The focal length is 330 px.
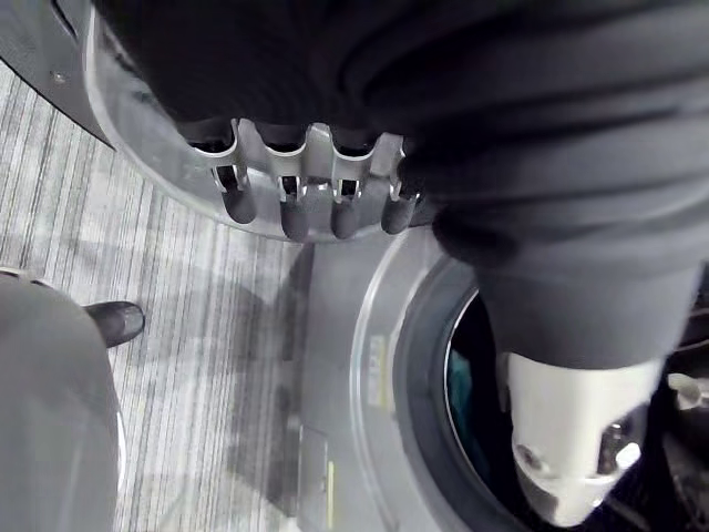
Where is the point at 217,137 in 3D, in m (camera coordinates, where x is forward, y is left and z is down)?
(0.112, 0.049, -0.046)

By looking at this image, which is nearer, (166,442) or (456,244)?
(456,244)

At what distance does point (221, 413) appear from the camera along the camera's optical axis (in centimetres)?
59.0

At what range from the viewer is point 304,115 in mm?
81

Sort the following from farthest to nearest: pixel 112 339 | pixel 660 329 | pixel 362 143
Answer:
1. pixel 112 339
2. pixel 362 143
3. pixel 660 329

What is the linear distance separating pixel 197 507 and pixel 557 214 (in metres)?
0.70

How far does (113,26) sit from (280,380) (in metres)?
0.65

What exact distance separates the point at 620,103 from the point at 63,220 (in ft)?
2.20

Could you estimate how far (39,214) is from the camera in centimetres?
48.9

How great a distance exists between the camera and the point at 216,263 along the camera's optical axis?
0.61 m

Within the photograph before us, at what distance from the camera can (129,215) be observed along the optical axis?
54.6cm

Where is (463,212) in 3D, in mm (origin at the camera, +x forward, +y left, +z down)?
(68, -20, -13)

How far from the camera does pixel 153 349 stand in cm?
54.7

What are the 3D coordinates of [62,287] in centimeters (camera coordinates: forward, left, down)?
(49.4, 44.6, 1.7)

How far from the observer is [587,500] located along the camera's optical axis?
0.11m

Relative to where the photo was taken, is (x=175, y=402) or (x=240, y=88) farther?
(x=175, y=402)

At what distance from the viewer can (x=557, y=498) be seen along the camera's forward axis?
0.360ft

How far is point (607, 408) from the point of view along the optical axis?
81mm

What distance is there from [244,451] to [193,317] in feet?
0.84

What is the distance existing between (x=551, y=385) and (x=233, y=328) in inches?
24.01

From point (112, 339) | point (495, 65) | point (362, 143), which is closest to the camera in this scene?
point (495, 65)

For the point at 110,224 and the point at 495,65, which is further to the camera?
the point at 110,224

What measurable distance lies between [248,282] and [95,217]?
25.3 cm
